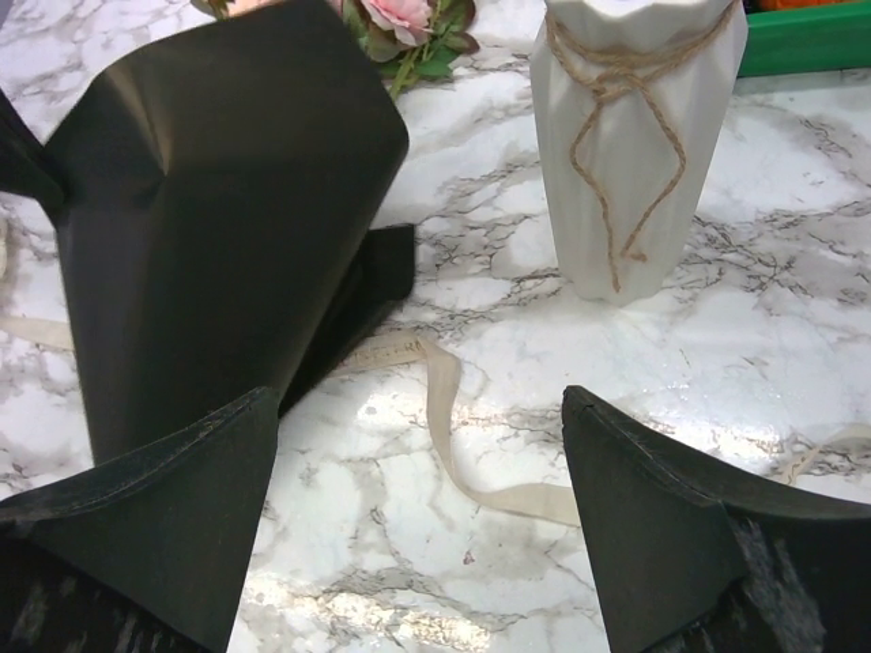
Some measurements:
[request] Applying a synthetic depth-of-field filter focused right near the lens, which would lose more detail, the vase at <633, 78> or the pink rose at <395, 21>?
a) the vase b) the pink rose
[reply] b)
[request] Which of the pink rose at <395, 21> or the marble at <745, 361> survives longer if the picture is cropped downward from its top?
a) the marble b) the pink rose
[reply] a)
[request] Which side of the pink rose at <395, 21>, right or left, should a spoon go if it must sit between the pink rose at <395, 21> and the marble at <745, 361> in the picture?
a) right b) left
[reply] a)
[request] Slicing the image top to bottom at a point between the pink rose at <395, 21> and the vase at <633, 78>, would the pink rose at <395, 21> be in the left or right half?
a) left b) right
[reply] a)
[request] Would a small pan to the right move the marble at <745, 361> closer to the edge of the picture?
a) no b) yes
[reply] a)
